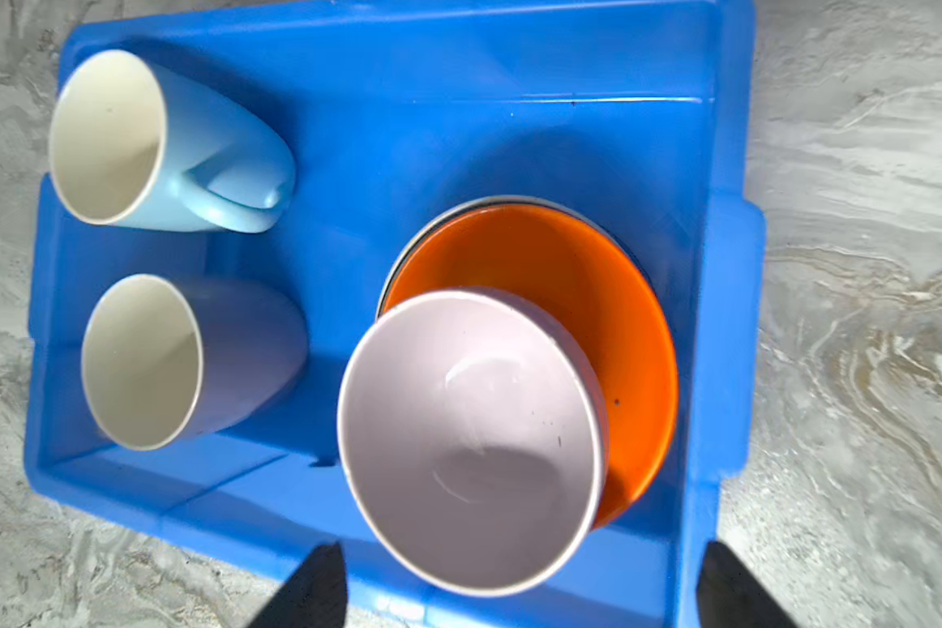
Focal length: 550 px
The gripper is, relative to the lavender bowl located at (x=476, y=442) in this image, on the right.
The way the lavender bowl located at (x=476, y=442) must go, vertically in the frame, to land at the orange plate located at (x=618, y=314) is up.
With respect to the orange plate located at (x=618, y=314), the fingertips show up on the left side of the frame.
